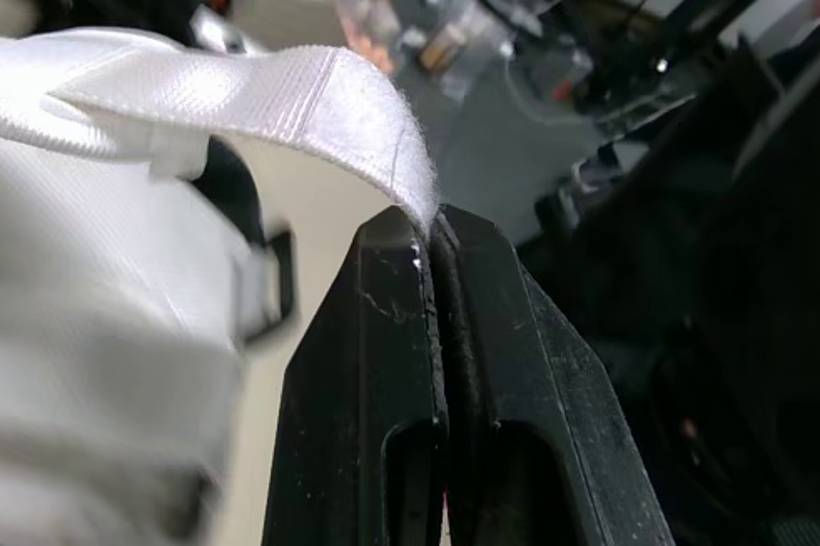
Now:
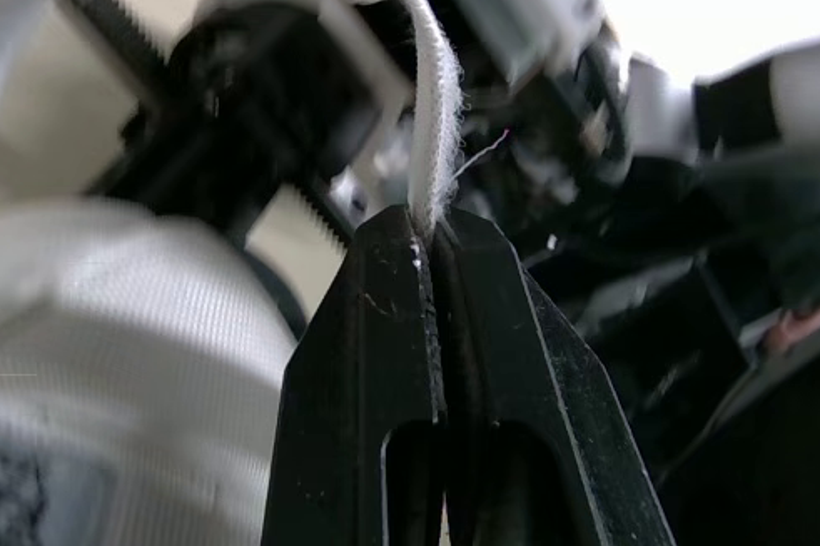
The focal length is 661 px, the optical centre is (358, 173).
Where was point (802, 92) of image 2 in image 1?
out of view
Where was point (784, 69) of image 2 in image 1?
out of view
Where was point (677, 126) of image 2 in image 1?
out of view
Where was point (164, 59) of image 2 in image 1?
out of view
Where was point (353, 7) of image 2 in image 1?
out of view
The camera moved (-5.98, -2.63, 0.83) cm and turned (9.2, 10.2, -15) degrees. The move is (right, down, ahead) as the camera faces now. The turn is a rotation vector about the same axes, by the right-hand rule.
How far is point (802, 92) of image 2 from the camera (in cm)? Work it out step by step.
Match in image 1: out of view, so can't triangulate
Estimated depth ≈ 29.4 cm
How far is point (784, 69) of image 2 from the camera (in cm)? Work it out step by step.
Match in image 1: out of view, so can't triangulate
Estimated depth ≈ 30.3 cm
